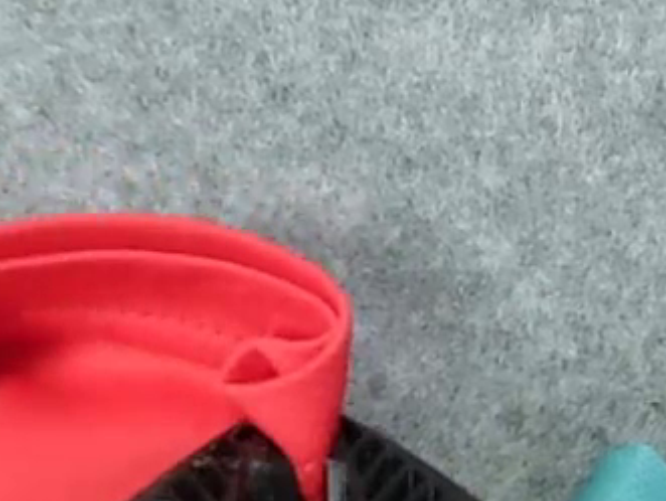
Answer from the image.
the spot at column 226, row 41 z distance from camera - 153 millimeters
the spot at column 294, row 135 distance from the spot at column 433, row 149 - 24 millimeters
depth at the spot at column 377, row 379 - 152 millimeters
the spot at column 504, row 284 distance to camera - 157 millimeters
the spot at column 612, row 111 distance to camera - 162 millimeters
